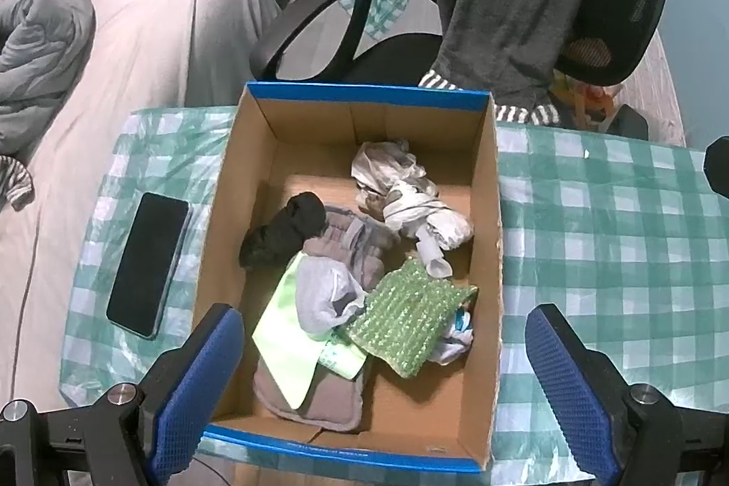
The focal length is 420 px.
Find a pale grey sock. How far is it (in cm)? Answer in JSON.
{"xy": [327, 298], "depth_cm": 31.5}
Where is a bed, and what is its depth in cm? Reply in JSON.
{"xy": [147, 56], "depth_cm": 84.3}
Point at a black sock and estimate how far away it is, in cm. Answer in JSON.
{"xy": [283, 230], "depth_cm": 36.9}
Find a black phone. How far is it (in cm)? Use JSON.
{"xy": [149, 264], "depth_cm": 40.6}
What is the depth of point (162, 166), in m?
0.454
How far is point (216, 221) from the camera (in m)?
0.324
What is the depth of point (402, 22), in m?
1.424
